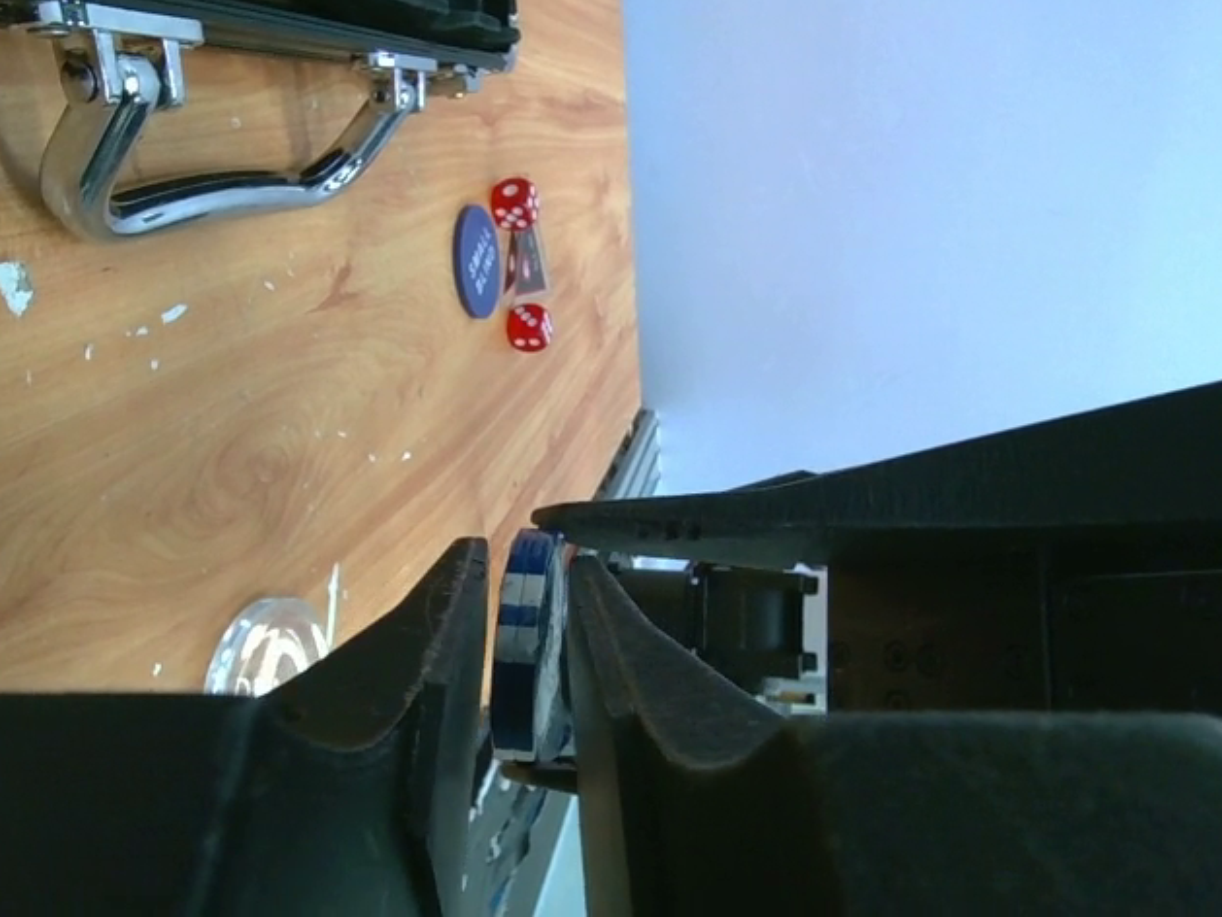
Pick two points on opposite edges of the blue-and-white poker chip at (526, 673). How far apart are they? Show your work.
Physical span ≈ 3.7 cm
Endpoints: (522, 761), (535, 530)
Span in pixels = √((535 - 522)² + (761 - 530)²) = 231 px
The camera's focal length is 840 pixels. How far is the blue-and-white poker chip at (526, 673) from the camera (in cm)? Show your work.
Depth = focal length × physical span / span in pixels = 840 × 3.7 / 231 = 13.5 cm
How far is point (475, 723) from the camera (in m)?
0.100
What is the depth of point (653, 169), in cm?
76.9
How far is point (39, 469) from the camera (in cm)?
15.3
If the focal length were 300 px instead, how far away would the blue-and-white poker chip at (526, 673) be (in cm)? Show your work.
Depth = focal length × physical span / span in pixels = 300 × 3.7 / 231 = 4.8 cm
